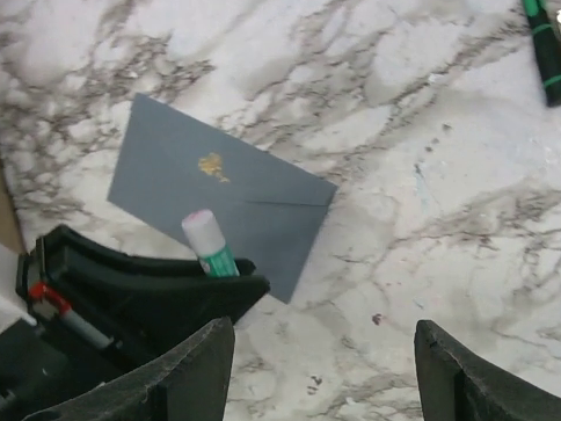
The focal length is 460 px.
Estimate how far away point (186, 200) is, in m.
0.42
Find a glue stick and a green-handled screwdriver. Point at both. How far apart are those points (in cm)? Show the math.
Glue stick: pixel (202, 230), depth: about 26.5 cm
Green-handled screwdriver: pixel (552, 62), depth: about 29.0 cm
Difference in the image plane: about 24.4 cm
Depth difference = 29.0 - 26.5 = 2.5 cm
Straight-line distance = sqrt(difference in the image plane^2 + depth difference^2) = sqrt(24.4^2 + 2.5^2) = 24.5 cm
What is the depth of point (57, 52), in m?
0.45
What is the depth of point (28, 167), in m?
0.49
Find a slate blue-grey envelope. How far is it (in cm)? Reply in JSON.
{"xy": [181, 166], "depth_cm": 41.5}
